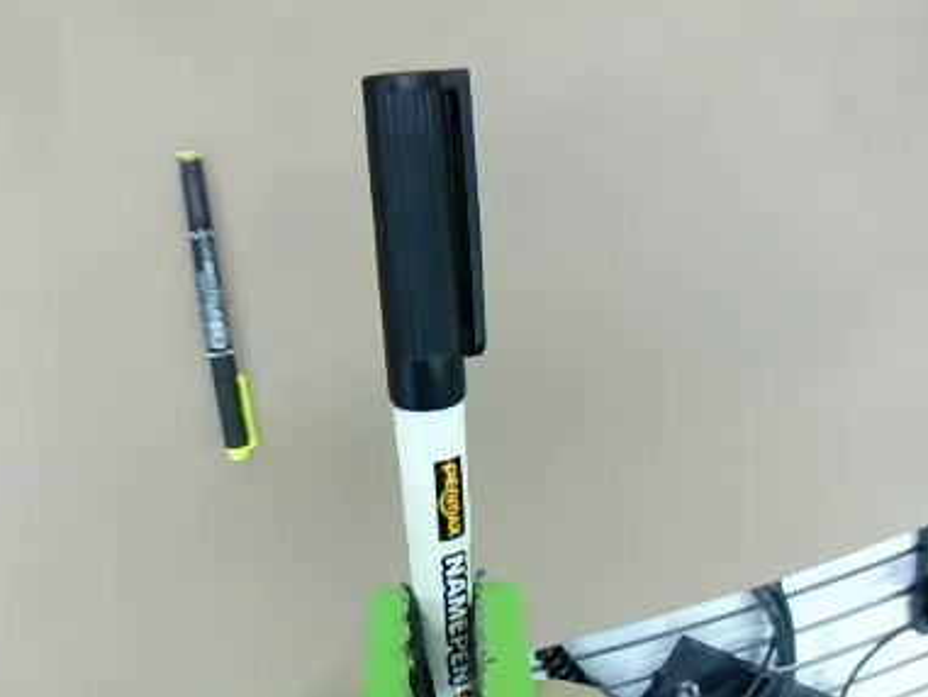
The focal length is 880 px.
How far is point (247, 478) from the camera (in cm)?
40.2
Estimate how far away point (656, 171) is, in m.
0.347
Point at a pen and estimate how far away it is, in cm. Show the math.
Pixel: (235, 410)
Endpoints: (185, 153), (245, 459)
Apparent size = √((245 - 185)² + (459 - 153)²) = 312 px
Real size ≈ 13.8 cm
Distance = focal length × real size / apparent size = 880 × 13.8 / 312 = 38.9 cm
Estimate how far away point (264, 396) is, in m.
0.389
